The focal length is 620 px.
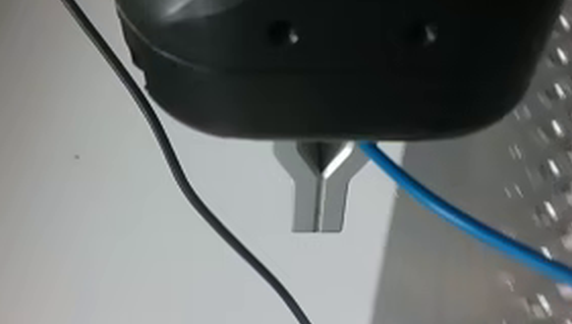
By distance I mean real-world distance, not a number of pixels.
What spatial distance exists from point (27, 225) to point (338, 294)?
2.271 ft

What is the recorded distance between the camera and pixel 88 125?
1347 millimetres

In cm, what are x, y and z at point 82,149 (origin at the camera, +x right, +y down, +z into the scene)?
(-43.5, -2.6, 131.7)

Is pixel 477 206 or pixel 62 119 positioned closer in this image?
pixel 477 206

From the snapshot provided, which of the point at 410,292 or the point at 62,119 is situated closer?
the point at 410,292

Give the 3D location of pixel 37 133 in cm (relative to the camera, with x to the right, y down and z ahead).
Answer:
(-56.1, -6.4, 139.3)

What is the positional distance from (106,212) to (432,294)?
1040mm

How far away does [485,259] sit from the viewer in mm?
249

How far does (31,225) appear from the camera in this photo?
4.123ft

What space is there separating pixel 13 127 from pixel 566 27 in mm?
1374

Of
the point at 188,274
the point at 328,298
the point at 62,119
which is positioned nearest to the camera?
the point at 328,298

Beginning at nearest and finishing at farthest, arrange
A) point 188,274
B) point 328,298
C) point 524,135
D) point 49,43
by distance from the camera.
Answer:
point 524,135 < point 328,298 < point 188,274 < point 49,43

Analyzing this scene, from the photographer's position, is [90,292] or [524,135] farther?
[90,292]

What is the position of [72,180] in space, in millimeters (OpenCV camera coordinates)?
(-445, 38, 1281)

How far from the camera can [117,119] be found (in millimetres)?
1326

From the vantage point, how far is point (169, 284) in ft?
3.522

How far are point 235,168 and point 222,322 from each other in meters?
0.288

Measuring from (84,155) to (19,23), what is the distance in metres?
0.560

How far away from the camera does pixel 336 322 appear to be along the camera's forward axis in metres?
0.929

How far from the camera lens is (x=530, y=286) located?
238 mm

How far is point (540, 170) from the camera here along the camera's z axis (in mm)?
262

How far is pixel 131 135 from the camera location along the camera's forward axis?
1.288m

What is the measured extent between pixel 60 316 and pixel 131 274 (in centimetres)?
15.5
